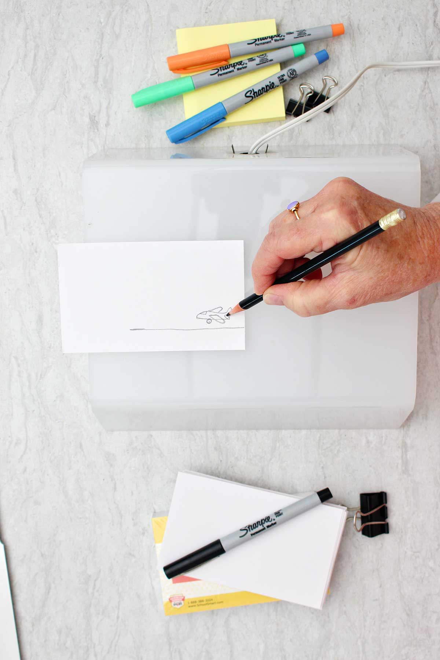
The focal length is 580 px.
**7 inches — is the green sharpie marker at (214, 75) closer than that to the camera?**
Nope

**Need depth of the orange sharpie marker at (246, 48) from the camera. (Unit: inches)**
17.4 inches

**the camera and the blue sharpie marker at (240, 100) less than 26 inches apart?**
Yep

**Range to the black pencil? (Unit: inches)**
13.0 inches

**How far is the black sharpie marker at (244, 534) located from the green sharpie marker at (214, 75)? (Unit: inches)**
13.8 inches

**Quick one: depth of the white index card at (150, 296)? (Unit: inches)**
16.0 inches

